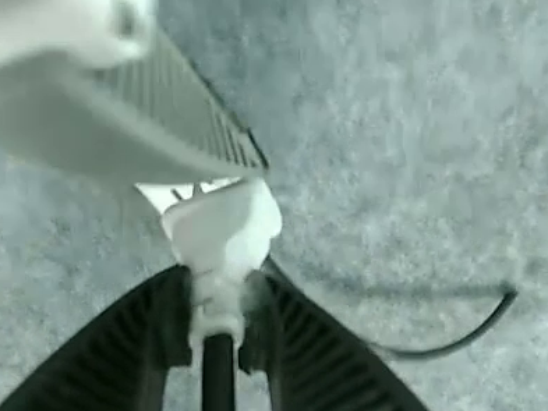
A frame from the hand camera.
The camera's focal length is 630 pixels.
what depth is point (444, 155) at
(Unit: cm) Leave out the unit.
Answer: 23.5
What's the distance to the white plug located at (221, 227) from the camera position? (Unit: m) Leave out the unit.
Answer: 0.126
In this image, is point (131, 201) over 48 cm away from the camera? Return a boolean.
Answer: false
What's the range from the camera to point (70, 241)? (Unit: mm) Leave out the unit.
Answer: 223
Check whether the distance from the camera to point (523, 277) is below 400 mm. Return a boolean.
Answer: true
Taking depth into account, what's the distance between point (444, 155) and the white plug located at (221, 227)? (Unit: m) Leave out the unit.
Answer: 0.133
